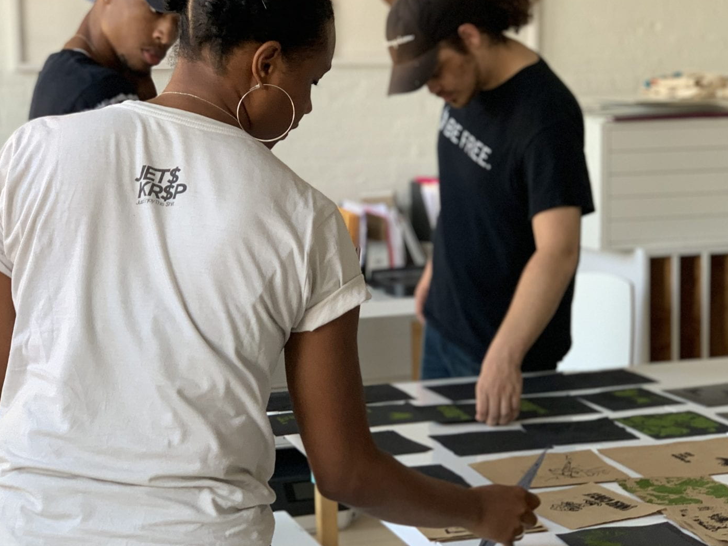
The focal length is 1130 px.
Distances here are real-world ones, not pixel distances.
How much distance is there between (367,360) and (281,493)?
1835 millimetres

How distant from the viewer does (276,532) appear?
7.39 feet

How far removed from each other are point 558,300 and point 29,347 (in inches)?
51.8

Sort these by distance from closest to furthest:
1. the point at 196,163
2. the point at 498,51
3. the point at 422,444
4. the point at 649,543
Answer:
the point at 196,163 → the point at 649,543 → the point at 422,444 → the point at 498,51

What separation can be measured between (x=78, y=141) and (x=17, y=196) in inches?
3.0

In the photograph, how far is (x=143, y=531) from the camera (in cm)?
101

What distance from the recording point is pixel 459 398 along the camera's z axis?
2.14 metres

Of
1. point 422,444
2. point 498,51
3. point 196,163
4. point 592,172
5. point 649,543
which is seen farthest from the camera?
point 592,172

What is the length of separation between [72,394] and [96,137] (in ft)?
0.76

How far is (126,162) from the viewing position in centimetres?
101

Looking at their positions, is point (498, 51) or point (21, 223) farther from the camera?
point (498, 51)

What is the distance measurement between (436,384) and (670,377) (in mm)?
480

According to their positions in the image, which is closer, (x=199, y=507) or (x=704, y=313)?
(x=199, y=507)

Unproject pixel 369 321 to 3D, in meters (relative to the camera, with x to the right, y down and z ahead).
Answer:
(0.02, 0.16, 3.72)

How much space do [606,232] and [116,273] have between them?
8.82ft

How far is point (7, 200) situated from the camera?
103 centimetres

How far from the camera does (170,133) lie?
1.02 meters

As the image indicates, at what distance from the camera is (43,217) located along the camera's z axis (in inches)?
39.9

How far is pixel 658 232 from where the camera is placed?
11.7 feet

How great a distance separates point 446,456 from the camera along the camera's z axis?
1814 millimetres

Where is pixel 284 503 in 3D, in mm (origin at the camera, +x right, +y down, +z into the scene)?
(-158, 460, 2261)

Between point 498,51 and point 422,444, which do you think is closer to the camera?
point 422,444

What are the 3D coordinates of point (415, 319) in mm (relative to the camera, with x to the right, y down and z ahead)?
(175, 159, 3851)
